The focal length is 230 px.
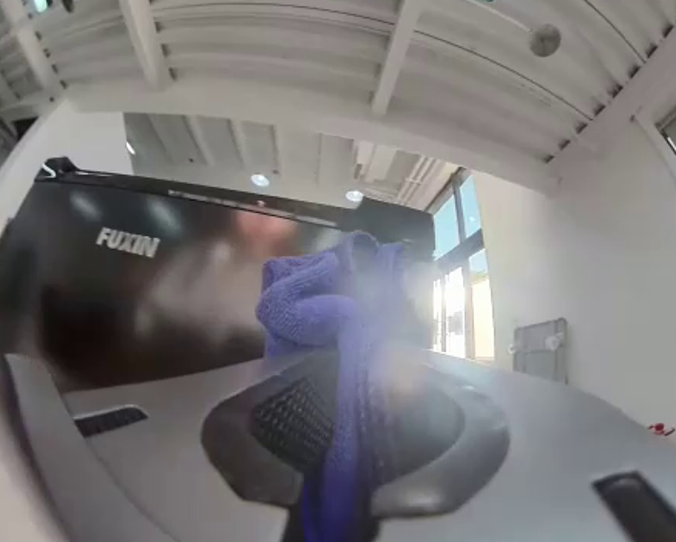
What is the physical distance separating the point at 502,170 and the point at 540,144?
554 millimetres

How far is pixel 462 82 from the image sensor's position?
4.084 ft

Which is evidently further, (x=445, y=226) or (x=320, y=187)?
(x=320, y=187)

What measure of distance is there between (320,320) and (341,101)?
1.95 metres

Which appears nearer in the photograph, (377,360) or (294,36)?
(377,360)

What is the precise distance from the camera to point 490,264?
9.110 ft

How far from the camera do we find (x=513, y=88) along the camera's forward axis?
1.16 metres

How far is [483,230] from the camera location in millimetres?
2938

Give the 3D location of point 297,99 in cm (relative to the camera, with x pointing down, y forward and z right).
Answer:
(-130.8, 150.5, -34.8)

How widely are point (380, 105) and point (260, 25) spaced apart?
106.1cm

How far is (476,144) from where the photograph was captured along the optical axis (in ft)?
5.34

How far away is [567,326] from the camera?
154.7 cm

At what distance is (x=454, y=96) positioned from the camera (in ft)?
4.52

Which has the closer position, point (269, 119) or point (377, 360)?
point (377, 360)

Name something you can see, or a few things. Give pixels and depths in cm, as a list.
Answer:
- blue cloth [321,301]: 10.6 cm

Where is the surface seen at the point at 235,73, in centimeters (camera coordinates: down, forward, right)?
(-157.1, 143.5, -89.8)

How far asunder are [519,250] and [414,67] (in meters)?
2.25

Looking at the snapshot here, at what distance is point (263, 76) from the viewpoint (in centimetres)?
145.7
